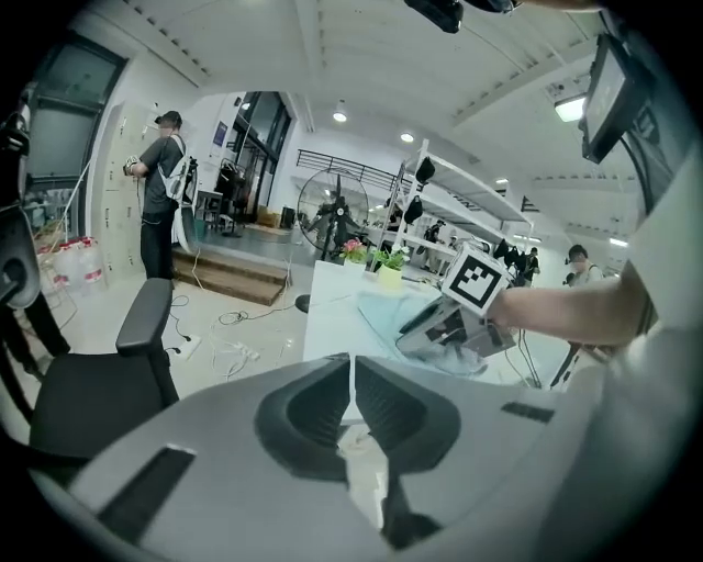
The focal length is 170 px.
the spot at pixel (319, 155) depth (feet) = 19
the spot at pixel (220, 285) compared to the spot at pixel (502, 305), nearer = spot at pixel (502, 305)
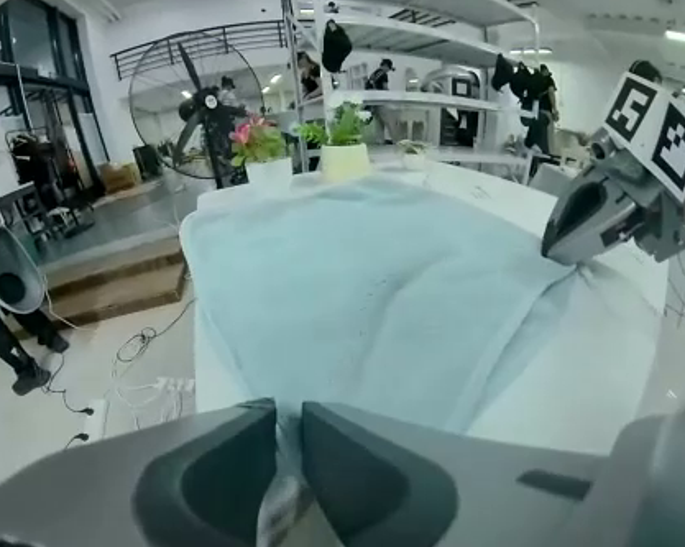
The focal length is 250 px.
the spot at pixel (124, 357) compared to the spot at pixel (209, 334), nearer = spot at pixel (209, 334)
